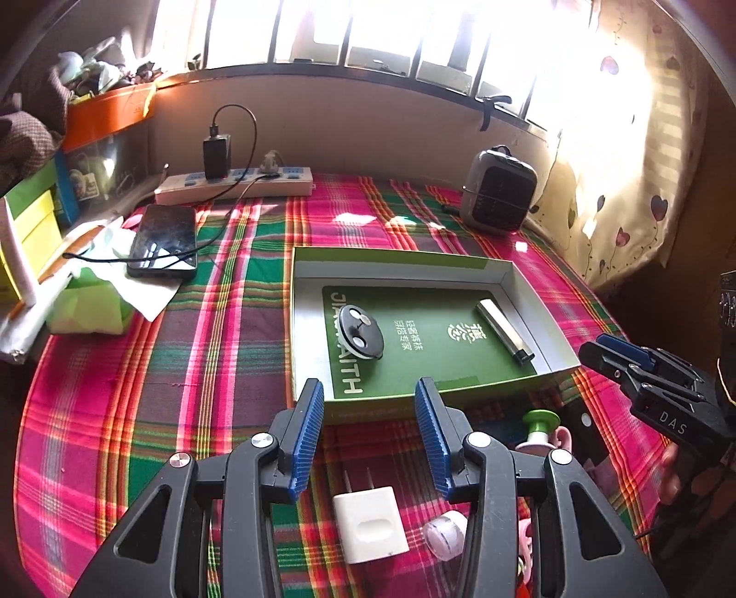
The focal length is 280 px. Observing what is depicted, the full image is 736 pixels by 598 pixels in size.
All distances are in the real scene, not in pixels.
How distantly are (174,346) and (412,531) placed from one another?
0.693 ft

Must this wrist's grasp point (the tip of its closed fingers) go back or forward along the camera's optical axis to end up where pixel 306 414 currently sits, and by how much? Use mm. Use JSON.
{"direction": "back", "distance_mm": 38}

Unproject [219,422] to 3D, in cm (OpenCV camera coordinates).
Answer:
(-9.4, 7.0, 15.3)

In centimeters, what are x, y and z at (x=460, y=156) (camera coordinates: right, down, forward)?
(20.2, -33.7, 52.3)

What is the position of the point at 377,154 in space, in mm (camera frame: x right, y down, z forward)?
(22, -317, 506)

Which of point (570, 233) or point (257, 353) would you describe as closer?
point (257, 353)

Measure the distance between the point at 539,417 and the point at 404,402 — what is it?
105mm

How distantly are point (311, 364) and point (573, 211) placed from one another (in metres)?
0.68

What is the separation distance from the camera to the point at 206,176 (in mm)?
348

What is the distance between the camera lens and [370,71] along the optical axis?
392 mm

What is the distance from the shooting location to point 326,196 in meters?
0.41

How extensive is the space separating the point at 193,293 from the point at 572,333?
0.42 metres

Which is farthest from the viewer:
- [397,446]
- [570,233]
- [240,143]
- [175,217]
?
[570,233]

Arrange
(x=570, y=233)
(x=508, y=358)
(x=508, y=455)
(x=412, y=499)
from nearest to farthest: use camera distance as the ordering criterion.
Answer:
(x=508, y=455) < (x=412, y=499) < (x=508, y=358) < (x=570, y=233)

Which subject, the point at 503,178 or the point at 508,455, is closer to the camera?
the point at 508,455

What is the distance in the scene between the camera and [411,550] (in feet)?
0.39

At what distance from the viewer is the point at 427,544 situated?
12.0cm

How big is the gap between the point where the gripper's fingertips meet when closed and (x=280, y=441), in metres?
0.06

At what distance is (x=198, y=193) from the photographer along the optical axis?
0.34m

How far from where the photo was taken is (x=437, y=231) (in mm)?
380

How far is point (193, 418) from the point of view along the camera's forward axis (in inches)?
5.92

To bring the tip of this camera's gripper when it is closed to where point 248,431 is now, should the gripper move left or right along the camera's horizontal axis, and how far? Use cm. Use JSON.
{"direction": "left", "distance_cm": 7.4}

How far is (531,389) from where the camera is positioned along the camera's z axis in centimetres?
20.0

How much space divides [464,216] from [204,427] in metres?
0.44

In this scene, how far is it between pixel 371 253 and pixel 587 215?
0.58 metres

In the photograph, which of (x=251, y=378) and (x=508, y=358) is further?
(x=508, y=358)

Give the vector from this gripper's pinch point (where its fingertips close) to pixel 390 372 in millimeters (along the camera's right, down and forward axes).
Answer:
(17, 9, 74)
